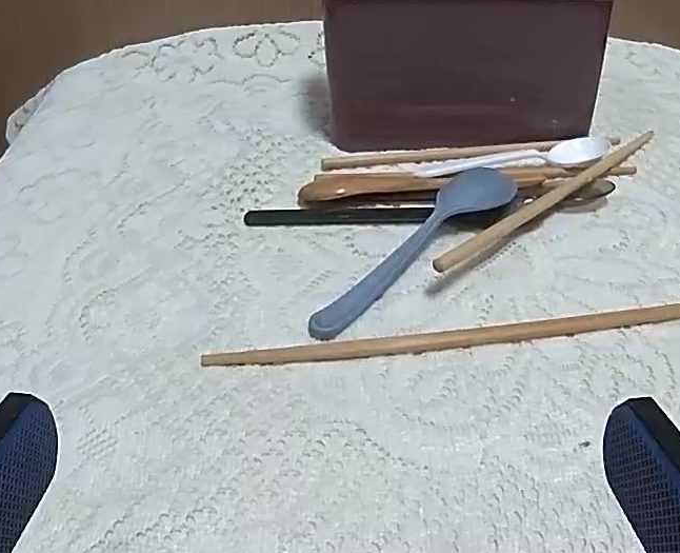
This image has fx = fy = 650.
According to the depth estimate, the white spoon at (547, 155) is 383 mm from the camera.
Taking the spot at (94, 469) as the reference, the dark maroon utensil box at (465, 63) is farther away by 138 mm.
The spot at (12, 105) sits 588 mm from the camera.
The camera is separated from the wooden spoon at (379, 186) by 360 mm.
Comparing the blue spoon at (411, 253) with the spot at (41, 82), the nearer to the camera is the blue spoon at (411, 253).
